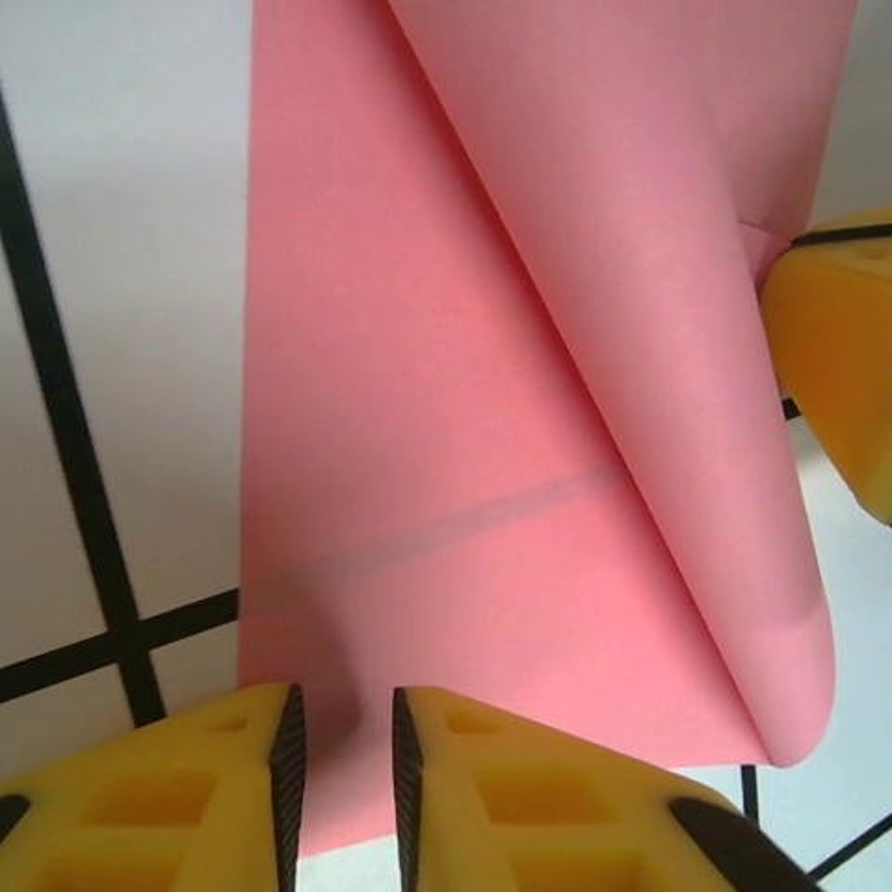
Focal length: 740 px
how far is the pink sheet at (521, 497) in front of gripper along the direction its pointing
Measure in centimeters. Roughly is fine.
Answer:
approx. 2 centimeters
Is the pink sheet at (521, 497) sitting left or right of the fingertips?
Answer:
right
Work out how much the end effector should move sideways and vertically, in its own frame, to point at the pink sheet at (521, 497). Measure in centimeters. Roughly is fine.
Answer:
right: 2 centimeters / up: 2 centimeters
